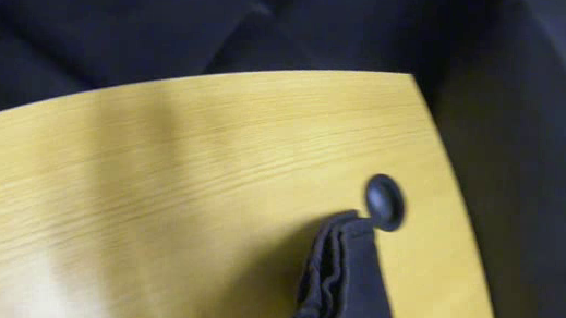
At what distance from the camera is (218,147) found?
25.7 cm

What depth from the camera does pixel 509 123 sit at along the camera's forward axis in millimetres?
315

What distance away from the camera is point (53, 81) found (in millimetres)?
558

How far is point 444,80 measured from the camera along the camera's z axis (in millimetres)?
376

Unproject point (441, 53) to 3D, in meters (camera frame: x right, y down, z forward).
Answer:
(0.180, -0.151, 0.369)

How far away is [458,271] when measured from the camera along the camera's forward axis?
14.25 inches

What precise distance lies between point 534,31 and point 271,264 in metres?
0.350

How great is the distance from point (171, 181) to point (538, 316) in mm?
442

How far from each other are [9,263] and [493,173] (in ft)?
1.483

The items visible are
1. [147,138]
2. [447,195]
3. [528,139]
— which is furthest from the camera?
[447,195]

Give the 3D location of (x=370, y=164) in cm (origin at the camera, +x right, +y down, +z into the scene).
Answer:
(8.6, 0.5, 33.9)

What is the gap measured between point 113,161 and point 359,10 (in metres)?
0.380

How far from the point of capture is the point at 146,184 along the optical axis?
0.716 ft

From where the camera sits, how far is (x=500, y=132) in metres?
0.328

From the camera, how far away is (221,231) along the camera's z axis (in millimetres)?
232

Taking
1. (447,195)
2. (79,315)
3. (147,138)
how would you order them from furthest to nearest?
(447,195) → (147,138) → (79,315)

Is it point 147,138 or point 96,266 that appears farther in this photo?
point 147,138

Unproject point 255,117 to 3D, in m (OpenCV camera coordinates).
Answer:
(-0.023, -0.040, 0.287)

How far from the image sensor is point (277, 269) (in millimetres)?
241

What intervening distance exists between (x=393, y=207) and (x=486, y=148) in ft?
0.464

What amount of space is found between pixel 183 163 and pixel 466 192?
33.1 cm

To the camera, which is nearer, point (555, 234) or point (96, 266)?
point (96, 266)

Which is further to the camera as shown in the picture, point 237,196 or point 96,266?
point 237,196
